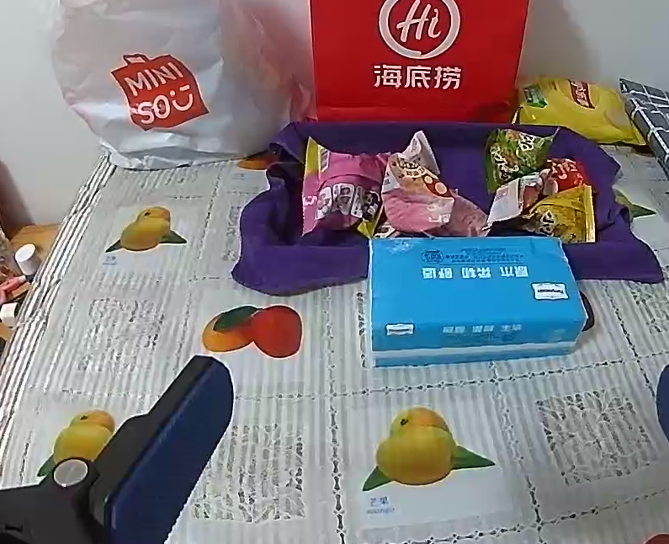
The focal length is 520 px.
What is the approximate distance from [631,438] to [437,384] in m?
0.149

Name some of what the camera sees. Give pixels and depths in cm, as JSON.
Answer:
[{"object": "yellow chip bag", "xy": [576, 111], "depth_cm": 56.2}, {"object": "blue tissue pack", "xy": [475, 301], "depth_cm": 34.8}, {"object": "white Miniso bag", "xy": [151, 52], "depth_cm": 45.7}, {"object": "purple cloth", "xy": [277, 237], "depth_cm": 45.9}, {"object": "red paper bag", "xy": [424, 10], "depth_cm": 46.9}, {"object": "fruit-print tablecloth", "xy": [420, 473], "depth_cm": 32.0}]

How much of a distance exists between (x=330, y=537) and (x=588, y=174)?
1.411 ft

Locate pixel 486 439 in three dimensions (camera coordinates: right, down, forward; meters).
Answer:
(0.100, 0.118, 0.335)

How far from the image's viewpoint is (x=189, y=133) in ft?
1.786

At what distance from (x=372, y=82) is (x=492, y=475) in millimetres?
413

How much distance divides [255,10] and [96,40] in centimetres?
22.5

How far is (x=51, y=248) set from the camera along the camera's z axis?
0.501 meters

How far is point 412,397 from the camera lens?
0.365m

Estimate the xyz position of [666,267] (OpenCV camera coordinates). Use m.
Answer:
(0.316, 0.002, 0.425)

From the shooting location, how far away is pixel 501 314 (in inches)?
13.39

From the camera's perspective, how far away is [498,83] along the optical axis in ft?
1.701

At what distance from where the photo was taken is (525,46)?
2.005 ft

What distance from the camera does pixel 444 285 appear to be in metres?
0.358

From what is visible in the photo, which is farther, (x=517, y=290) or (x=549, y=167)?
(x=549, y=167)

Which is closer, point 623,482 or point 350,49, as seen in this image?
point 623,482

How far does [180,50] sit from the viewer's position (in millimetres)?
460

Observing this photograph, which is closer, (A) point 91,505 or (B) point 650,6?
(A) point 91,505
